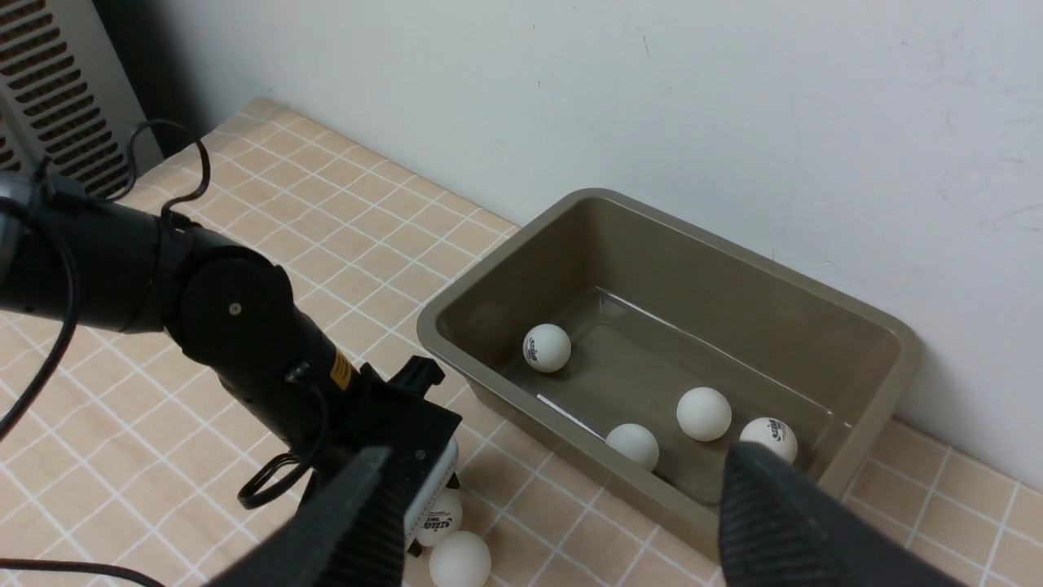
Please work out how wide the ball near (704, 410) is. No need to be exact.

4 cm.

What's the z-distance of the ball near (704, 410) from the camera? No need to be exact.

54 cm.

